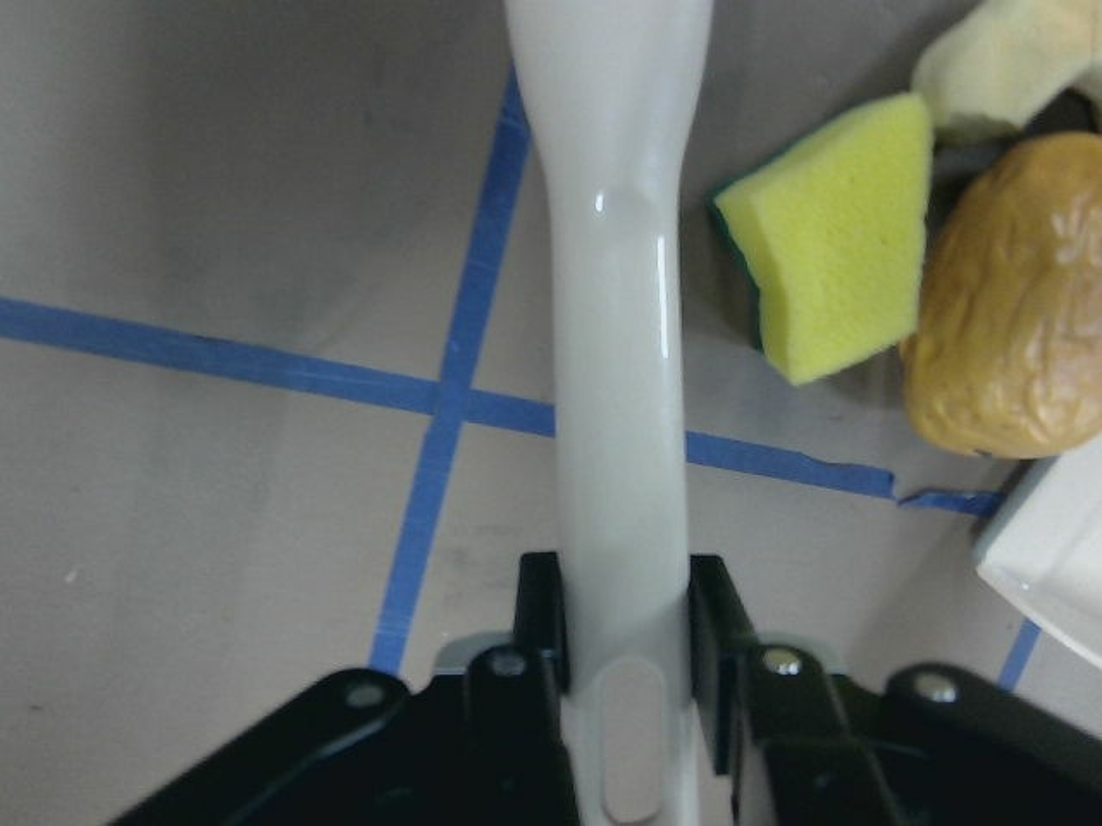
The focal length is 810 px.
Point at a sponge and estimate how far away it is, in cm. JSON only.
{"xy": [829, 228], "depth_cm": 20.6}
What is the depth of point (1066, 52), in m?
0.213
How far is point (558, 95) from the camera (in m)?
0.134
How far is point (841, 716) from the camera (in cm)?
10.1
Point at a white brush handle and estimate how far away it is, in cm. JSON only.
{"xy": [610, 69], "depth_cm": 13.0}
